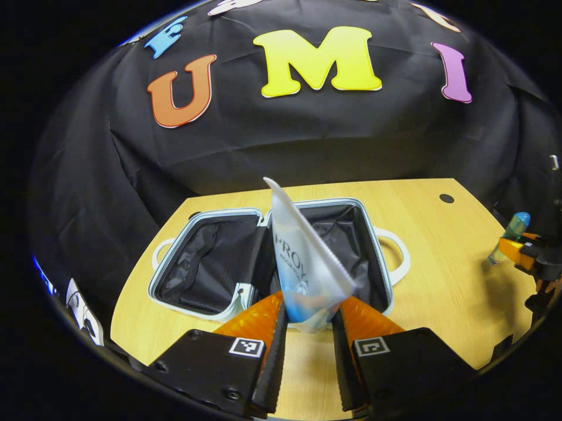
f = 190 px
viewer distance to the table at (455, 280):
0.223m.
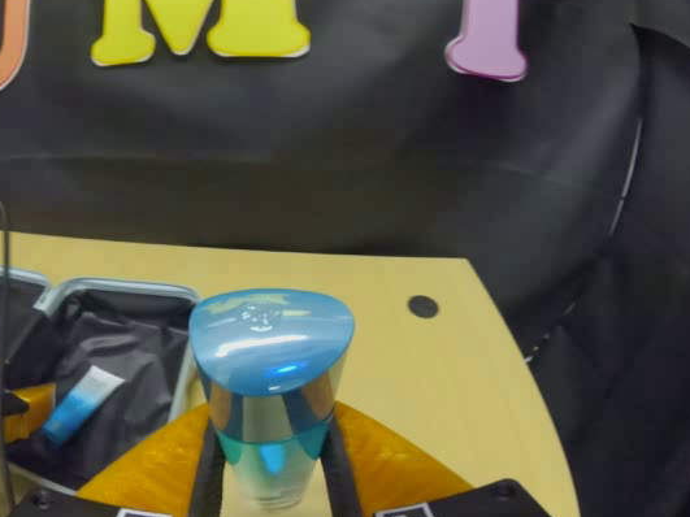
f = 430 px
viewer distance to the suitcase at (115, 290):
0.516m.
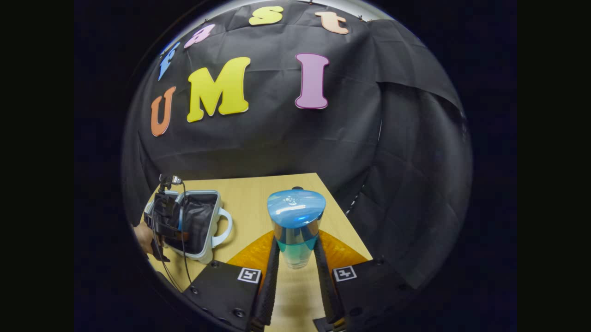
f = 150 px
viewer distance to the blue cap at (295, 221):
0.087m.
